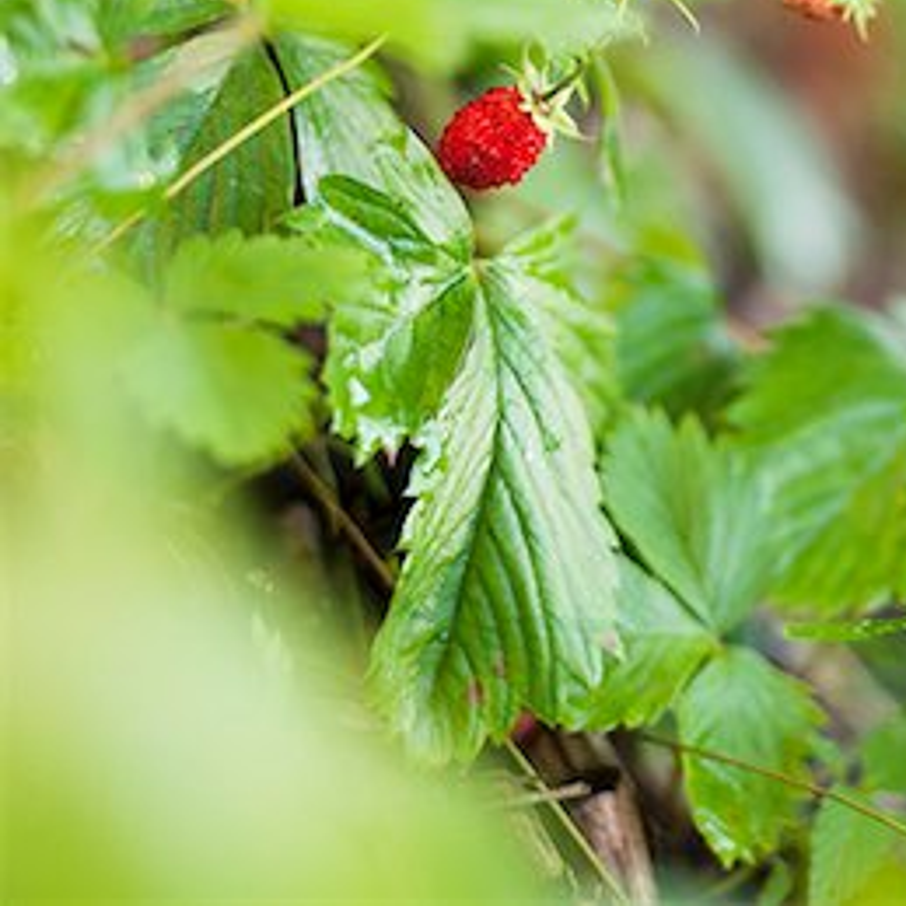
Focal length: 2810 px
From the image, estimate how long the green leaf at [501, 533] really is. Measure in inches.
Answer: 2.1 in
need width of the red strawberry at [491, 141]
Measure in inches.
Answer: 0.4 in
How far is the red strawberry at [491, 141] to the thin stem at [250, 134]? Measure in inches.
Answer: 1.0 in
